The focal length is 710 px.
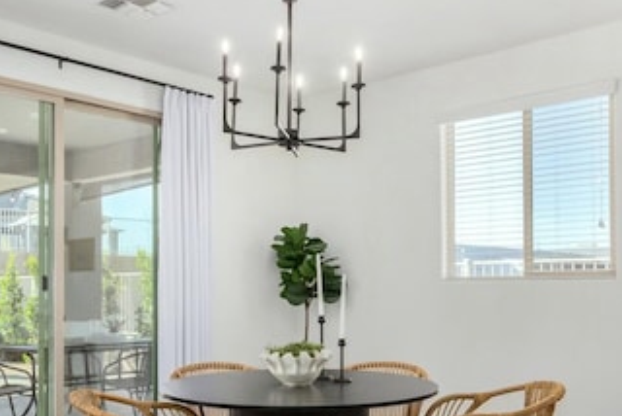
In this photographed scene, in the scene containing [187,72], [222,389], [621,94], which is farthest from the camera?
[187,72]

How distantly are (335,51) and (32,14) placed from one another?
1.92 meters

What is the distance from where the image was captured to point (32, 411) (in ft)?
14.0

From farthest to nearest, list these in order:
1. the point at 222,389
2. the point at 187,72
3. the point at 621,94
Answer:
the point at 187,72 → the point at 621,94 → the point at 222,389

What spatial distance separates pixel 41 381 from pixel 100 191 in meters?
1.32

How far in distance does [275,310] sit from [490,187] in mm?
1974

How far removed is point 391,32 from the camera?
455 cm

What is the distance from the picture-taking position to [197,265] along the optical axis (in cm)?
511

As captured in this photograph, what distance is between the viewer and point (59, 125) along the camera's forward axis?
4544 mm

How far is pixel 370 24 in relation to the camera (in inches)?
174

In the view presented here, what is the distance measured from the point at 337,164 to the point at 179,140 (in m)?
1.33

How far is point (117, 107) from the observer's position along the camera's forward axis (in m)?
4.90

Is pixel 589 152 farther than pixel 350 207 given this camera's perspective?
No

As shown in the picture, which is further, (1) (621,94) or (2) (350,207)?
(2) (350,207)

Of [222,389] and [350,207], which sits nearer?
[222,389]

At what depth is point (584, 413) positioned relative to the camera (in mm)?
4353

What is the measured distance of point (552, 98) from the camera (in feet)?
15.3

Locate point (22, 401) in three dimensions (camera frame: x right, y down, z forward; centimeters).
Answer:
(-179, 120, 423)

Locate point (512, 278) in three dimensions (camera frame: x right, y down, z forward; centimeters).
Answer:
(135, 48, 476)

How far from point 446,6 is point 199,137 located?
79.6 inches

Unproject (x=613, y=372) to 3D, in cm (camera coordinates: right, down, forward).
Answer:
(183, 100, 426)

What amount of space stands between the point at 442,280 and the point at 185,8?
99.1 inches

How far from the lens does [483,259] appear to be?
4.96m
